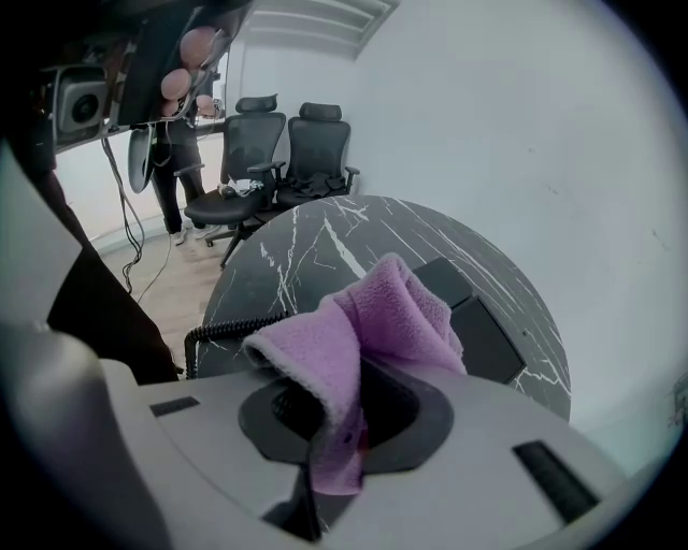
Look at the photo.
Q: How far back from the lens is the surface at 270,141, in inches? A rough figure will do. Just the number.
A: 35
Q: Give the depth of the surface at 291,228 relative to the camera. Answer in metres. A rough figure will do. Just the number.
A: 0.30
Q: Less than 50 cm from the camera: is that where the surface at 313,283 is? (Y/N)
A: Y
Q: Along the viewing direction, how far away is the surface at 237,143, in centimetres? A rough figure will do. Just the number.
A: 87
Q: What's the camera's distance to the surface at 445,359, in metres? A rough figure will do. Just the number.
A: 0.08
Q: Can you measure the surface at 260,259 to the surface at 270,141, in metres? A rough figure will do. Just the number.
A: 1.18
